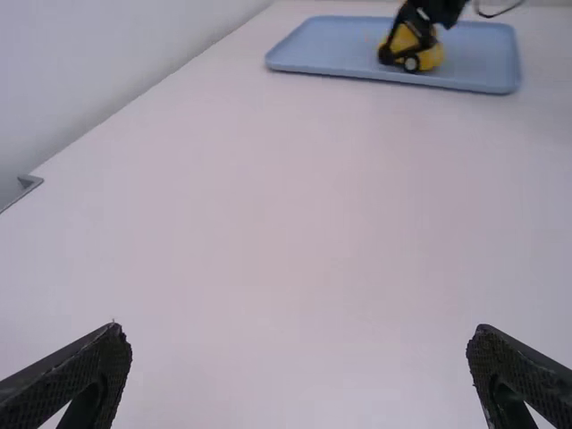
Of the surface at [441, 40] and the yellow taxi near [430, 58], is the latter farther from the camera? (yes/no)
no
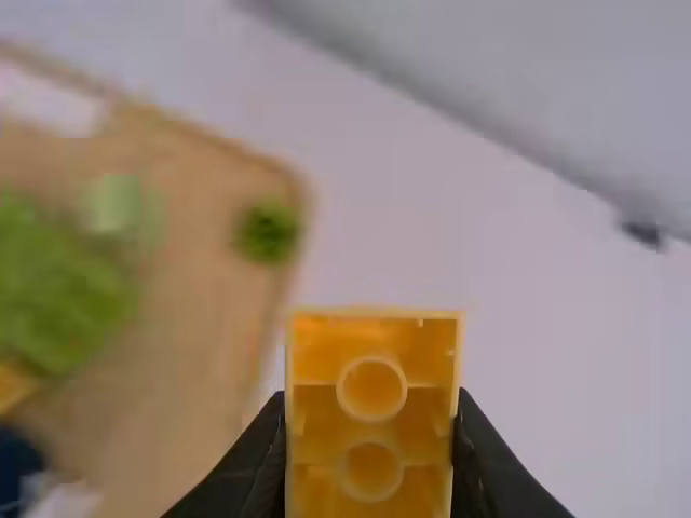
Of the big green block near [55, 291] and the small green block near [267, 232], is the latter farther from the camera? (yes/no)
yes
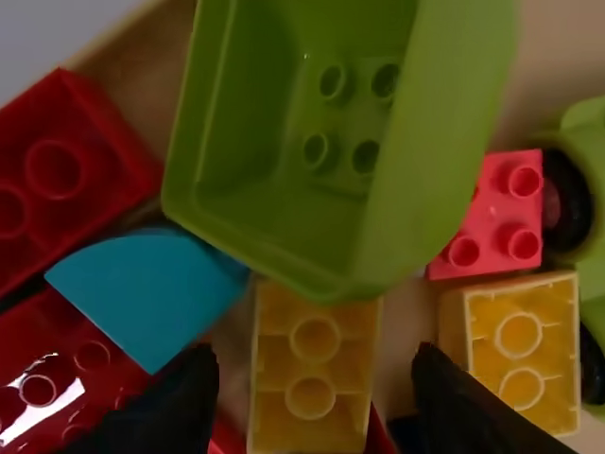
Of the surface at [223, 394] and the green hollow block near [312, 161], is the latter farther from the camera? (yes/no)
no
